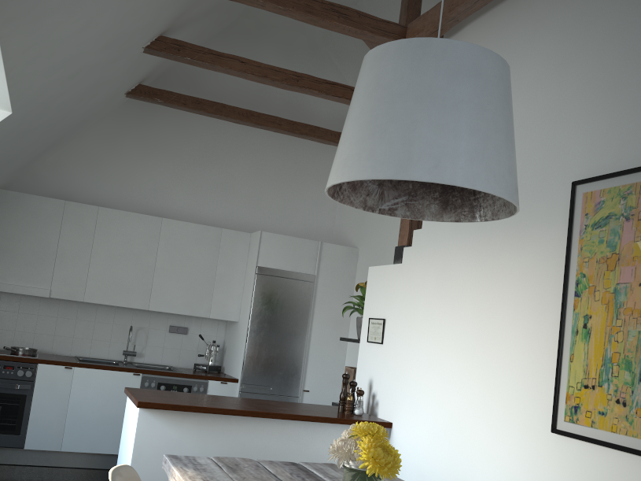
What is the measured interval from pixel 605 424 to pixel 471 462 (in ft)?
3.36

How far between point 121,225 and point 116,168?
777 millimetres

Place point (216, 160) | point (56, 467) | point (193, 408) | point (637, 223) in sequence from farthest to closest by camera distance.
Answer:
1. point (216, 160)
2. point (56, 467)
3. point (193, 408)
4. point (637, 223)

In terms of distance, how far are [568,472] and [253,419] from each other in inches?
77.6

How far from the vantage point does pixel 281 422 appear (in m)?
4.40

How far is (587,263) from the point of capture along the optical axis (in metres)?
3.16

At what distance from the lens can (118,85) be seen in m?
6.19

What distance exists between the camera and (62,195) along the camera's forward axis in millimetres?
6893

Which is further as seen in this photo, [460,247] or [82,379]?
[82,379]

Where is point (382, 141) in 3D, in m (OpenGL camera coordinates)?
(0.20, 0.32, -2.28)

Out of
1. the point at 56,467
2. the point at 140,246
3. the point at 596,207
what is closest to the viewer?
the point at 596,207

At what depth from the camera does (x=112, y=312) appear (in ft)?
22.9

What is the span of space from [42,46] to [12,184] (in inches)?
132

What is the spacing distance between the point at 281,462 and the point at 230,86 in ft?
16.6

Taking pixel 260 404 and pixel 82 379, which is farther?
pixel 82 379

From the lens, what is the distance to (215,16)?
666cm

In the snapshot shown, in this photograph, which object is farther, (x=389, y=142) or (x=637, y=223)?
(x=637, y=223)

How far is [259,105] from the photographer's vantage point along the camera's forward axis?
7.72 metres

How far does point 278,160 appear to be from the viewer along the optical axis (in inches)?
305

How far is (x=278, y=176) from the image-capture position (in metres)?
7.74

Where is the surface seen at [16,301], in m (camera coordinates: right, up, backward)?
(-2.91, -0.58, -6.66)

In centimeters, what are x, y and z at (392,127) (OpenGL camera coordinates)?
(24, 37, -228)

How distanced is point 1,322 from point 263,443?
3.53 metres
